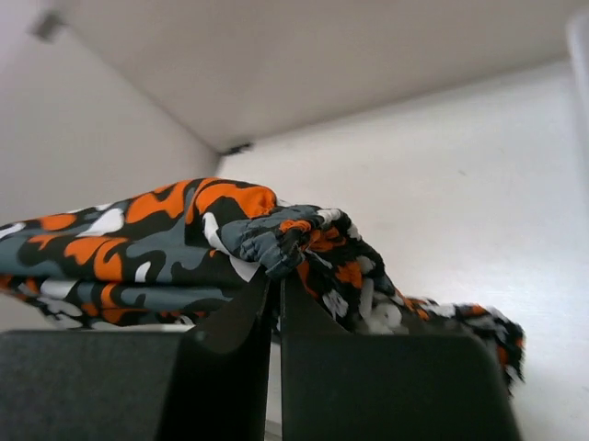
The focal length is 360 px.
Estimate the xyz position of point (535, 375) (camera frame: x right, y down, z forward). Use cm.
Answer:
(30.7, 19.8, 46.4)

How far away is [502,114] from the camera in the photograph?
0.64 m

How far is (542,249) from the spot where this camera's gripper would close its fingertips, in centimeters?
51.7

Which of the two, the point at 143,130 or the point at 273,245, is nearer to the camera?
the point at 273,245

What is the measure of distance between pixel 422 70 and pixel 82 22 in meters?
0.75

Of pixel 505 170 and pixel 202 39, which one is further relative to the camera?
pixel 202 39

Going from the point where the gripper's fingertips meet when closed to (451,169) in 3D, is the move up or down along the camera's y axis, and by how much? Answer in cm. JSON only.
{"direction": "up", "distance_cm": 11.6}

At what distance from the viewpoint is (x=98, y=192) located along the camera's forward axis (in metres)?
0.88

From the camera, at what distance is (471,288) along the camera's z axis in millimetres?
549

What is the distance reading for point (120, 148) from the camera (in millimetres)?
929

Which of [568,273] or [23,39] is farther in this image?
[23,39]

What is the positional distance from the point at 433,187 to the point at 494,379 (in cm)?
67.4

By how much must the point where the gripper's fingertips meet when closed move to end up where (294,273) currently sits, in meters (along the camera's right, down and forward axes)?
(0.005, 0.000, -0.027)

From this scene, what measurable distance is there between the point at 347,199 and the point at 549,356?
437 mm

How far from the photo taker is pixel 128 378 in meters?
0.03

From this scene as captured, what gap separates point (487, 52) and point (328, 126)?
38.0cm

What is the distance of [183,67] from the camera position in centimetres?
85.3

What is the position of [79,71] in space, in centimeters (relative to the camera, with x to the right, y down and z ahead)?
(-53.1, -36.9, 85.4)

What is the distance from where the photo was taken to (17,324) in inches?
28.78

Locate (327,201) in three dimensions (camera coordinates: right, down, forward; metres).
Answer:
(0.062, -0.050, 0.796)

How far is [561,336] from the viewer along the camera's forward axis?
466 millimetres

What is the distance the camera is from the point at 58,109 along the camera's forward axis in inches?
31.96

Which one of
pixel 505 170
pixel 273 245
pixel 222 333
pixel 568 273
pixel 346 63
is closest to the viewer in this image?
pixel 222 333

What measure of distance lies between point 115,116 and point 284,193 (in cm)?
48.9

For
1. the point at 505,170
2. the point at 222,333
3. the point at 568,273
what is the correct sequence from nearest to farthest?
the point at 222,333 < the point at 568,273 < the point at 505,170

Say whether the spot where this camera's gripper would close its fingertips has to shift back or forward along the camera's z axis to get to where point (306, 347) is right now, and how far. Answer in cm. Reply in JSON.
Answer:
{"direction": "back", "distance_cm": 11.8}

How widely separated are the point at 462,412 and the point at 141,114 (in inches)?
43.36
